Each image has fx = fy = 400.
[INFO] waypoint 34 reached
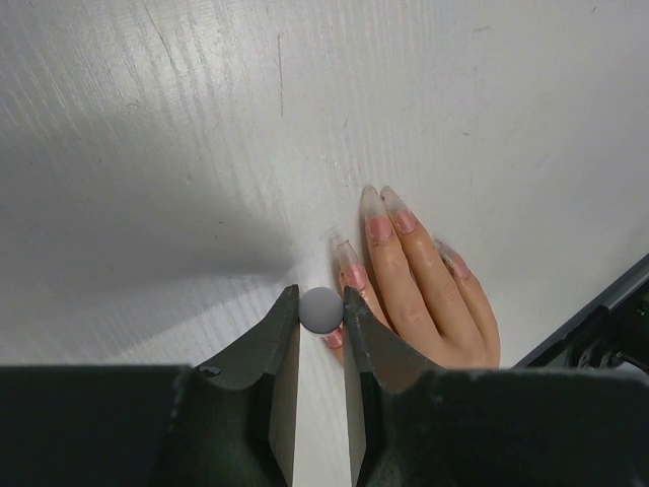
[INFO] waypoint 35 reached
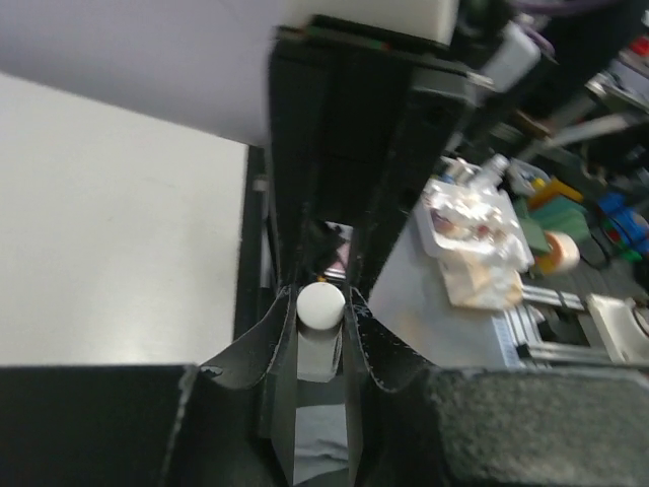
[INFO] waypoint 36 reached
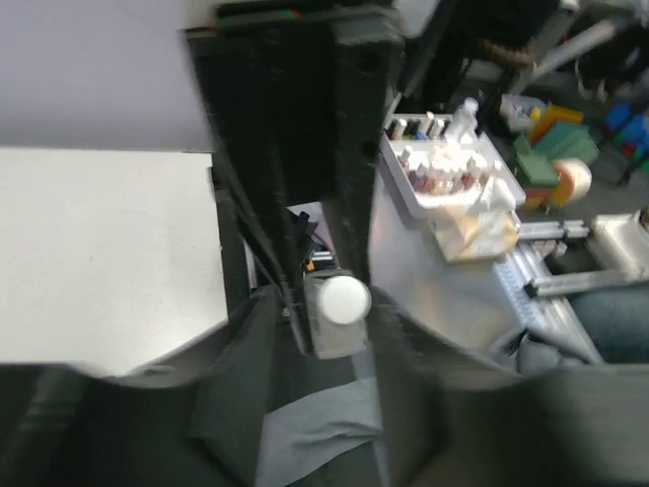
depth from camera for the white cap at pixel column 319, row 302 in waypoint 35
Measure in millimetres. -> around 128 mm
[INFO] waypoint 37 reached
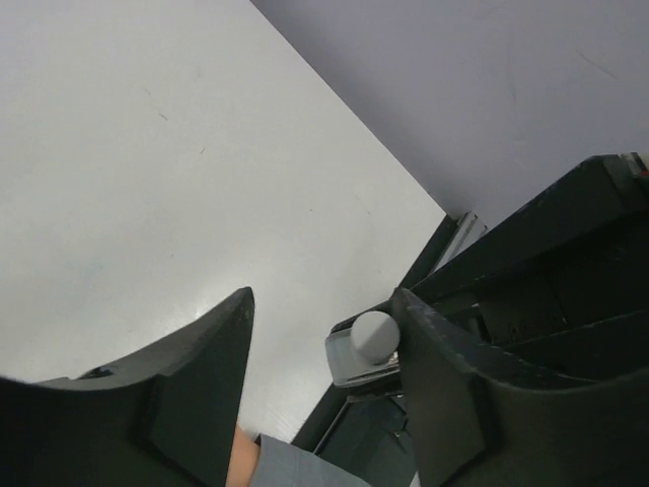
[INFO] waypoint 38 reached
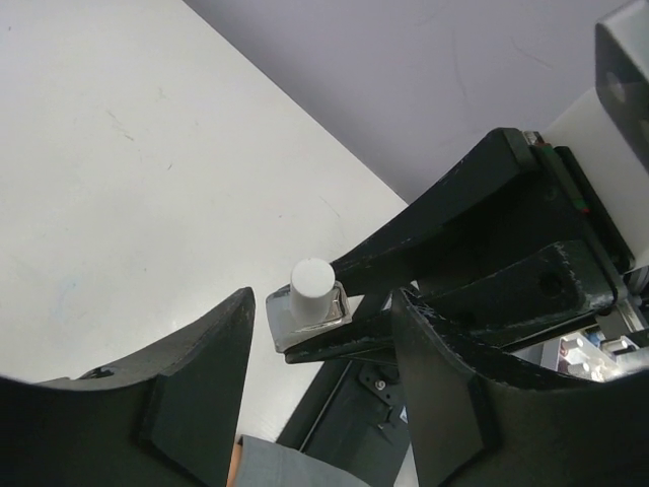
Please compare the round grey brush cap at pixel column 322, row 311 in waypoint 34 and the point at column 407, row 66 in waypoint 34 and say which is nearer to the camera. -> the round grey brush cap at pixel column 322, row 311 in waypoint 34
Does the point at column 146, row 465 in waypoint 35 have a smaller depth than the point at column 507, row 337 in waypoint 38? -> yes
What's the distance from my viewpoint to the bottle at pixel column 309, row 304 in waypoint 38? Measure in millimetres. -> around 148 mm
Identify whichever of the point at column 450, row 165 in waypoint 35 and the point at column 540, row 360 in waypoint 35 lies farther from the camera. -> the point at column 450, row 165 in waypoint 35
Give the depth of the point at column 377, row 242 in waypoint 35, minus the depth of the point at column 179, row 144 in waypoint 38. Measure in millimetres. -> -431 mm
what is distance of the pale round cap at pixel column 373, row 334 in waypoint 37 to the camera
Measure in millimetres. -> around 138 mm
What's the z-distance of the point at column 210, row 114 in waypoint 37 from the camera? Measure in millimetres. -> around 572 mm
